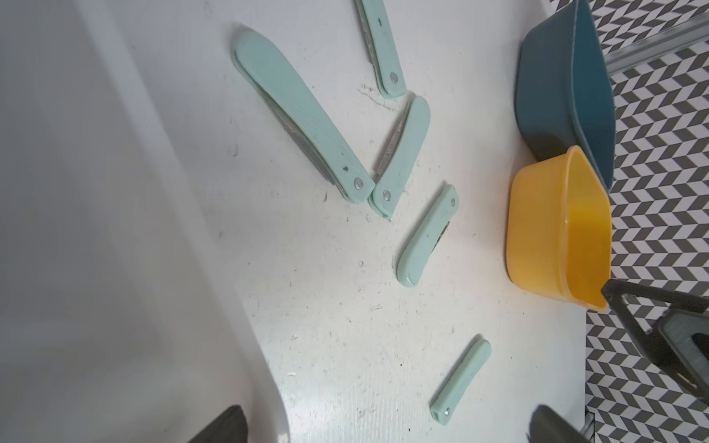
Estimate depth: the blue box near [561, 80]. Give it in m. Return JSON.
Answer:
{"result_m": 0.327}
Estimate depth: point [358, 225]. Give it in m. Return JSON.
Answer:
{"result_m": 0.195}
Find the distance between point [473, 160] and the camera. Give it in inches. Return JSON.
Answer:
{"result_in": 11.8}
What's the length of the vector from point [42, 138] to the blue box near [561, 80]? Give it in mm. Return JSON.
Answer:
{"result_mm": 424}
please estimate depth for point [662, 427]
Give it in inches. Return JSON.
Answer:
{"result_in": 19.1}
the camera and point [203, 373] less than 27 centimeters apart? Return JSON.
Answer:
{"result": true}
